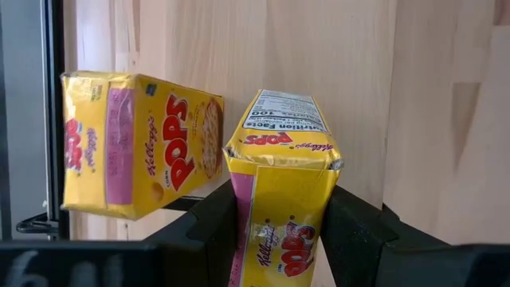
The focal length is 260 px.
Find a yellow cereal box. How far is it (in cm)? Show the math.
Position in the image: (284, 195)
Opposite edges: (233, 188), (332, 188)
Span in the image = 332 − 233 = 99 px
True span ≈ 3.3 cm
Depth = focal length × true span / span in the image = 260 × 3.3 / 99 = 8.7 cm
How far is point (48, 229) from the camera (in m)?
0.430
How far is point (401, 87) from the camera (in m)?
0.345
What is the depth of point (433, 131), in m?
0.342
